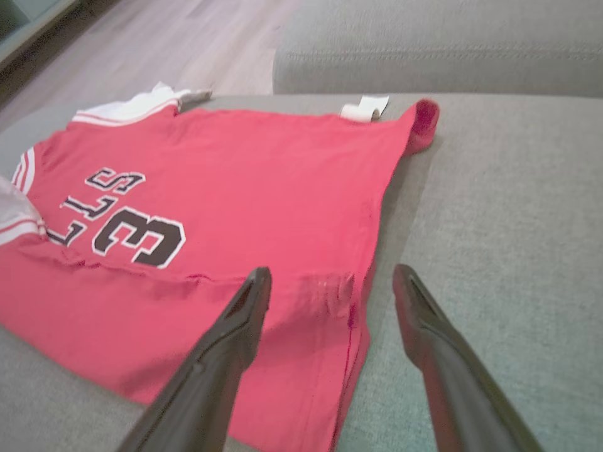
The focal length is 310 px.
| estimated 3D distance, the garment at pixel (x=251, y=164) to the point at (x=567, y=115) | 9.5 inches |
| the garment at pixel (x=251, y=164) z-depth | 10.0 inches |
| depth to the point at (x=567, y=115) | 8.5 inches |
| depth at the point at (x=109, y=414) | 6.8 inches |
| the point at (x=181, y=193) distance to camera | 10.0 inches |
